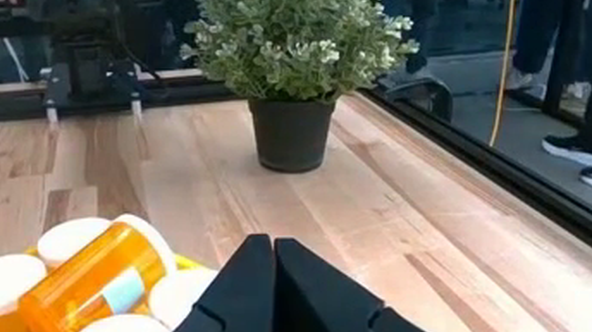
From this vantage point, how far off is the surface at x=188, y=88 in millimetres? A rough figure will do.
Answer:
755mm
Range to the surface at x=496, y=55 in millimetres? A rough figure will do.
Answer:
3519mm
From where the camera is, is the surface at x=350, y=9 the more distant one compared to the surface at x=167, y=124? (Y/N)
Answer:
N
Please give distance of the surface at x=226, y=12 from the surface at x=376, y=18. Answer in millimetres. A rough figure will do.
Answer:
126mm
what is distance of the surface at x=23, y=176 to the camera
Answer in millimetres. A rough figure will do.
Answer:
531mm
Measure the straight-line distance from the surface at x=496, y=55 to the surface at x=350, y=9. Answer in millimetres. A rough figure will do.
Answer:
3315mm
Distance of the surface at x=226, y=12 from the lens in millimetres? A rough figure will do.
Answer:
480mm
